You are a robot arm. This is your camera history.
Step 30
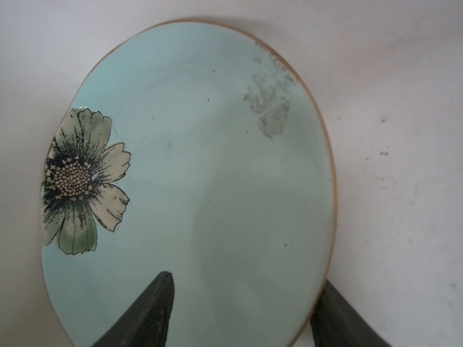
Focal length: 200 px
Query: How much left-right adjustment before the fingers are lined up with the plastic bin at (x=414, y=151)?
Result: Right: 81 mm
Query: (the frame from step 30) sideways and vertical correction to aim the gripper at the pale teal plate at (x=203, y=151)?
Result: Left: 20 mm, up: 46 mm
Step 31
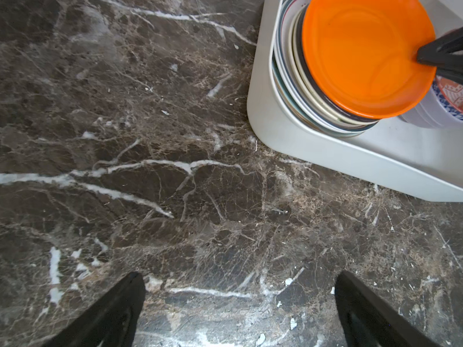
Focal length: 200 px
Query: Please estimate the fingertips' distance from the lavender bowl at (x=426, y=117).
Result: 341 mm
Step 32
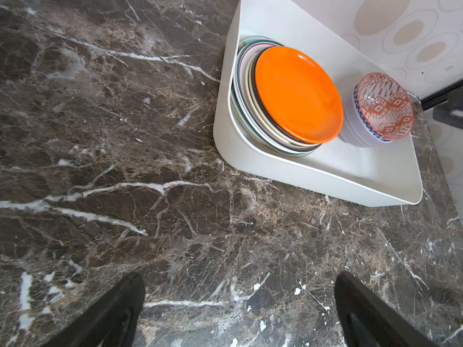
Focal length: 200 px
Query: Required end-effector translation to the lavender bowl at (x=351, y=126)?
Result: Right: 199 mm, up: 5 mm, forward: 271 mm
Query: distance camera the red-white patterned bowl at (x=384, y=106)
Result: 374 mm
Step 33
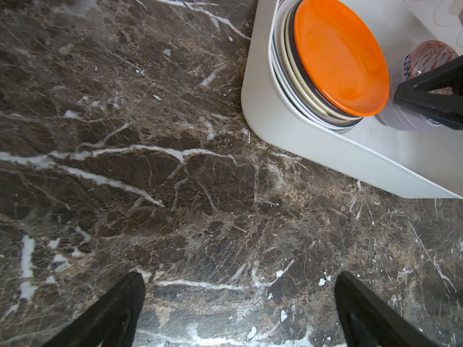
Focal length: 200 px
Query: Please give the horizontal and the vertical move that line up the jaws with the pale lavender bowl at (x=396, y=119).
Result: Right: 248 mm, up: 23 mm
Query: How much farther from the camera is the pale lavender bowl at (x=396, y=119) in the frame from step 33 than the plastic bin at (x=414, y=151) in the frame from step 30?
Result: 213 mm
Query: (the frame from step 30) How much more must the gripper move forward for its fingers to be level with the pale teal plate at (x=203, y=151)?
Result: 51 mm
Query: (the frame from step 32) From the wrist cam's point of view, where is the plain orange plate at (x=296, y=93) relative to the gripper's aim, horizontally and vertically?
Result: Right: 90 mm, up: 57 mm
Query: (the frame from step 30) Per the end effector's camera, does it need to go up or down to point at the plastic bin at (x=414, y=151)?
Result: Up
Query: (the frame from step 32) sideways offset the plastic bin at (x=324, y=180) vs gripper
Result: Right: 111 mm
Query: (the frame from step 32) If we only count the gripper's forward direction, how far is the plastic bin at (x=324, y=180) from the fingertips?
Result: 156 mm
